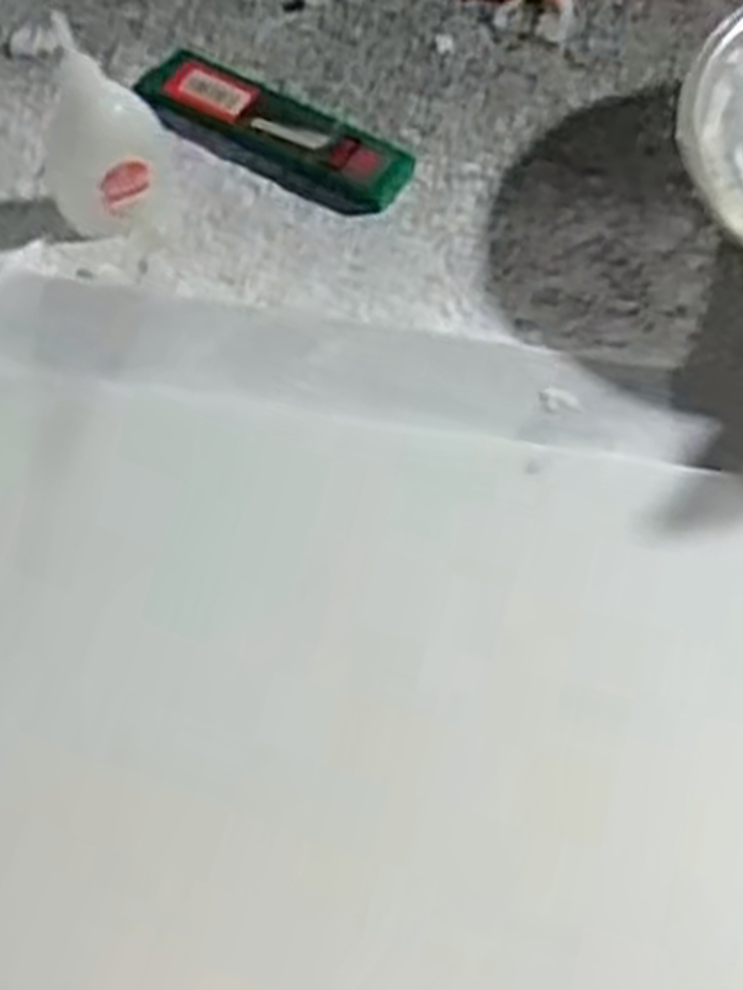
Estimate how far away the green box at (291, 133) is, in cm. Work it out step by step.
Endpoints: (138, 78), (398, 196)
True size ≈ 11.1 cm
Size in the image = √((398 - 138)² + (196 - 78)²) = 286 px
Focal length ≈ 1390 px
Depth = focal length · true size / size in the image = 1390 · 11.1 / 286 = 53.9 cm
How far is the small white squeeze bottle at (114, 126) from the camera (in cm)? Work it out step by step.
Endpoints: (64, 14), (64, 219)
True size ≈ 7.3 cm
Size in the image = 219 - 14 = 205 px
Depth = focal length · true size / size in the image = 1390 · 7.3 / 205 = 49.5 cm
